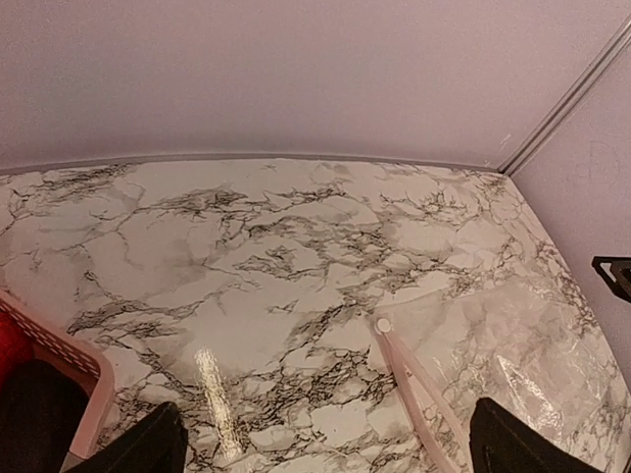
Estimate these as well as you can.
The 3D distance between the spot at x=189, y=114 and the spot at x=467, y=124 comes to 49.3 centimeters.
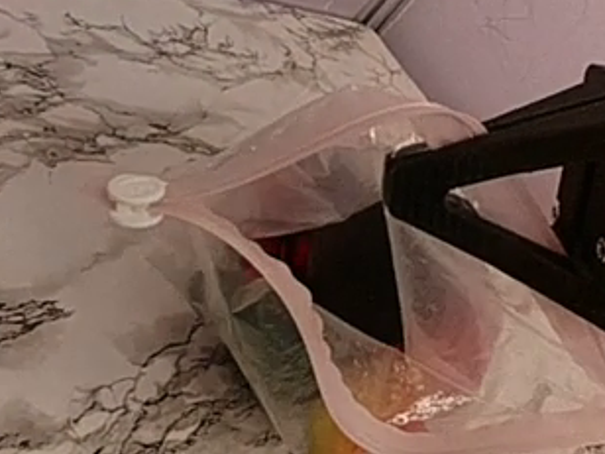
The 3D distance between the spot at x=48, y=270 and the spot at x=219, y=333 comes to 10.4 centimeters.
